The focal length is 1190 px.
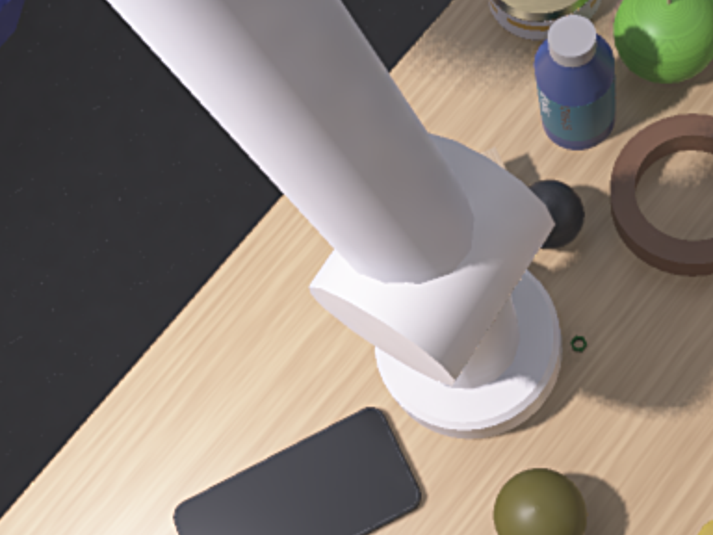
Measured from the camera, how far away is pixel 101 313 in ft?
6.184

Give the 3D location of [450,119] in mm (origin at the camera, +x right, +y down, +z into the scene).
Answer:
(68, -107, 854)

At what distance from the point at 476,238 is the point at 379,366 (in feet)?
0.657

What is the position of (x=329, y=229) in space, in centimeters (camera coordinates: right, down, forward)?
(-1.2, -1.7, 54.3)

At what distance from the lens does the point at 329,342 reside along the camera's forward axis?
2.674 feet

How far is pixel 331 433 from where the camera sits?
78.4 centimetres

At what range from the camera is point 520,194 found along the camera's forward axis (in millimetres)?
597

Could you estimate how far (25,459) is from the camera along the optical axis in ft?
5.991

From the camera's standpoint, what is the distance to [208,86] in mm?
449

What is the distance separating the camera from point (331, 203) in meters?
0.518

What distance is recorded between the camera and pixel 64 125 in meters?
2.022

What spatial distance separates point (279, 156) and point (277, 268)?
1.176ft

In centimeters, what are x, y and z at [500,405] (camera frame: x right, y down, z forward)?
(9.0, 8.6, 73.9)

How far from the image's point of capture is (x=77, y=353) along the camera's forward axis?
73.59 inches
